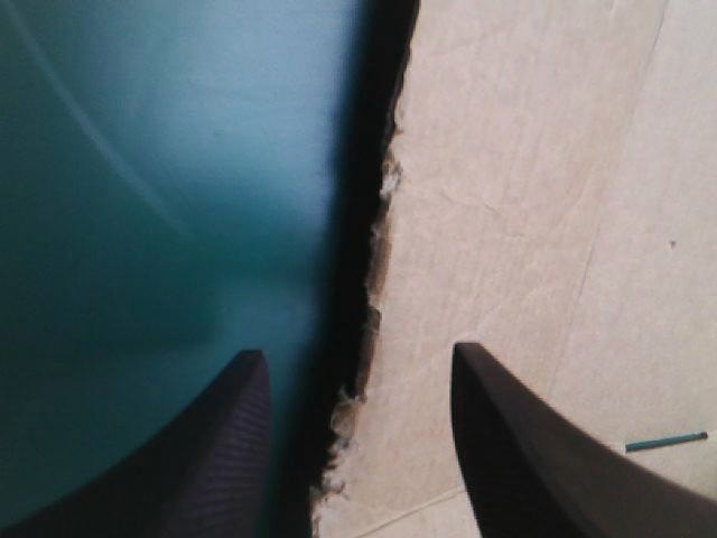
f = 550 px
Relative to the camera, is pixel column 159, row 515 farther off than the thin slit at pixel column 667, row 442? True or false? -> false
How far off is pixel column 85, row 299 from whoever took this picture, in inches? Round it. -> I'd estimate 5 inches.
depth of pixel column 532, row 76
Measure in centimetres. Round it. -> About 16 centimetres from the camera.
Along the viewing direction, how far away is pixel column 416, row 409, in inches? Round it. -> It's about 7 inches away.
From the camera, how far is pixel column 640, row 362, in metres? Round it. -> It's 0.23 metres away.
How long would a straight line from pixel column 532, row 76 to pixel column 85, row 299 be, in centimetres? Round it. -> They're about 13 centimetres apart.
